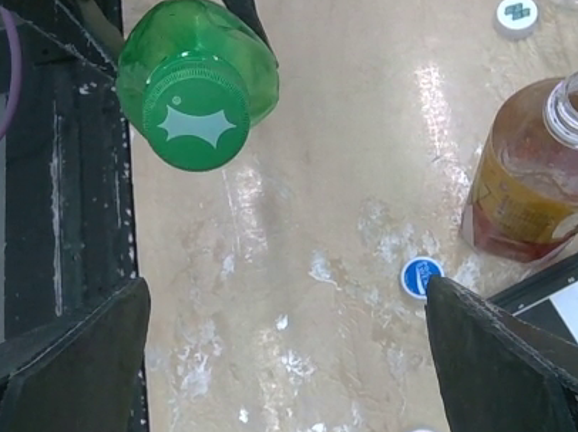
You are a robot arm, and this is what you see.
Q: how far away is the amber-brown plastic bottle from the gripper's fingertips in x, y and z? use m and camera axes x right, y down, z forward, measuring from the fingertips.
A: (0.115, -0.047, 0.087)
